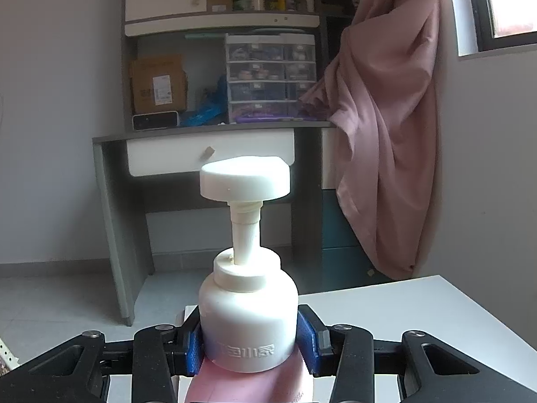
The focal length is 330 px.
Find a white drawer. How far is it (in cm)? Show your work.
Location: (170, 153)
Endpoints: (128, 157), (293, 144)
Size in pixels = sqrt((293 - 128)**2 + (157 - 144)**2) = 166 px
Physical size ~ 57.5 cm
Distance = focal length * physical size / size in pixels = 330 * 57.5 / 166 = 114.3 cm
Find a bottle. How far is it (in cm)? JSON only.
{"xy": [252, 364], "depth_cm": 10.9}
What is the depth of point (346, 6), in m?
1.31
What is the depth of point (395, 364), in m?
0.09
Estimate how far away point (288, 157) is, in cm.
112.5
